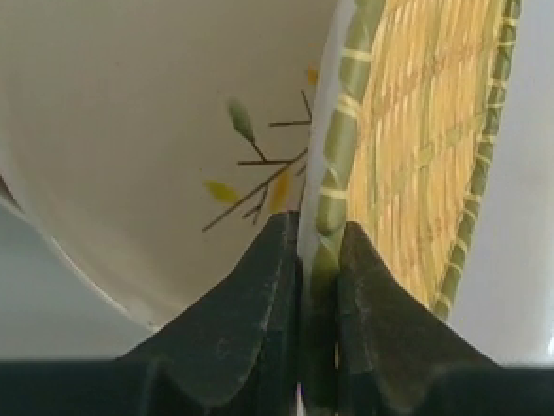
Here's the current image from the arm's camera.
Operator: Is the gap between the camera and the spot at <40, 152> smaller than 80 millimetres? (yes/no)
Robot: no
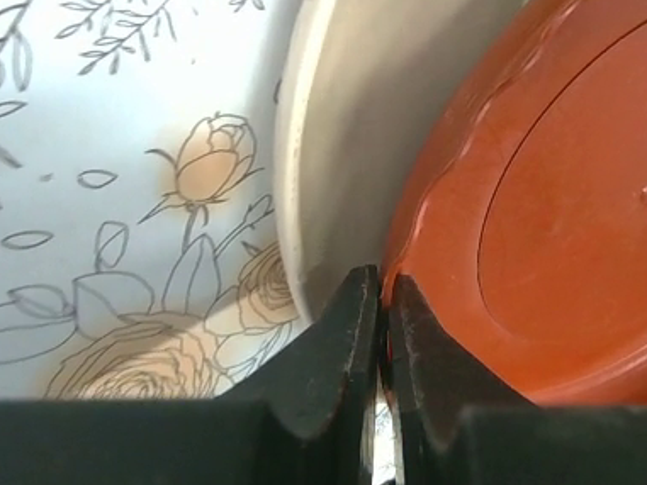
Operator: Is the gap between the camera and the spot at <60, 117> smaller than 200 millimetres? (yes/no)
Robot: yes
